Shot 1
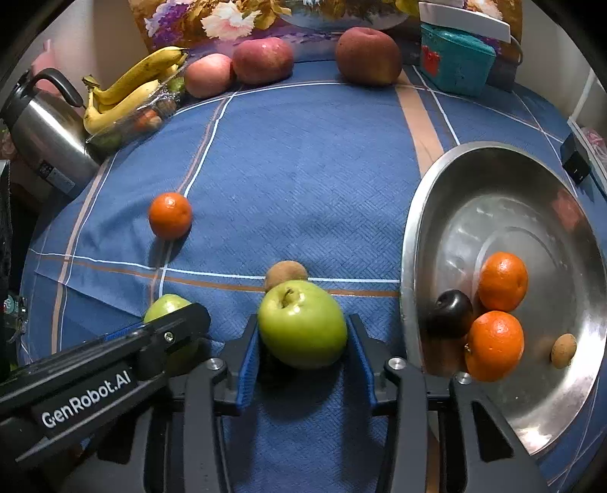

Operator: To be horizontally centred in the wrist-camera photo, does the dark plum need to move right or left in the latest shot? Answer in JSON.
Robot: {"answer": "left"}
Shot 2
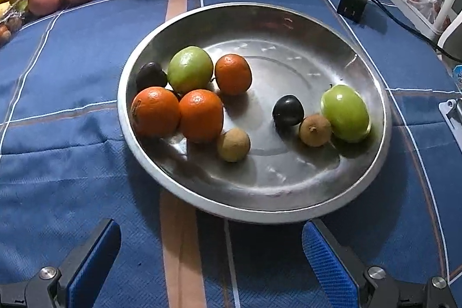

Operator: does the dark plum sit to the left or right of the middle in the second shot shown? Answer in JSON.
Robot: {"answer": "left"}
